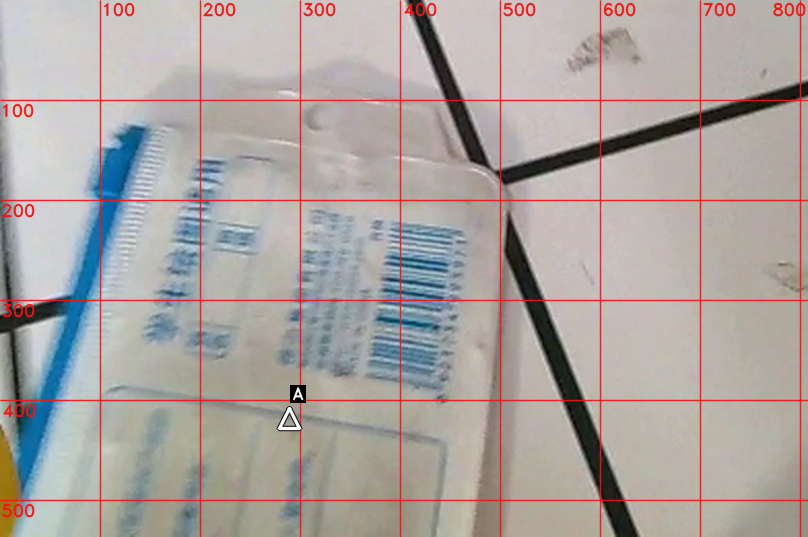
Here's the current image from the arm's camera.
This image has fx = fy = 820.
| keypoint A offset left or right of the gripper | left: 21 mm |
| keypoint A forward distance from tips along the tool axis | 45 mm |
